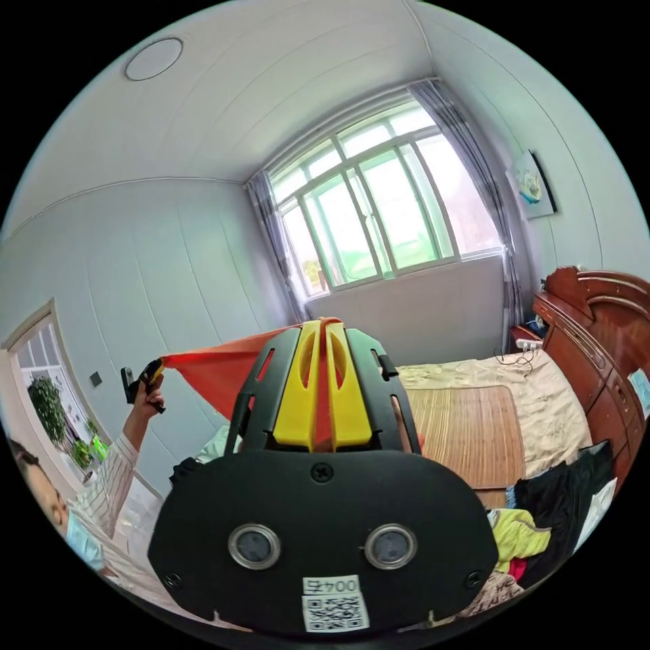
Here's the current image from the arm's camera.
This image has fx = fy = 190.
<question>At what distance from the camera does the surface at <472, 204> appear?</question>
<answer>About 1.20m</answer>
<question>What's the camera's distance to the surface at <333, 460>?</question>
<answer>About 0.05m</answer>
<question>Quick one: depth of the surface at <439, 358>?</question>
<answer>About 1.81m</answer>
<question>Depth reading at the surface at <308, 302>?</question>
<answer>About 2.52m</answer>
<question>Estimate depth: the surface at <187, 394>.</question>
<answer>About 1.45m</answer>
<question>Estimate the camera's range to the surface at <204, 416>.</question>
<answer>About 1.54m</answer>
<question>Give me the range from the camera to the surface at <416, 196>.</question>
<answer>About 1.45m</answer>
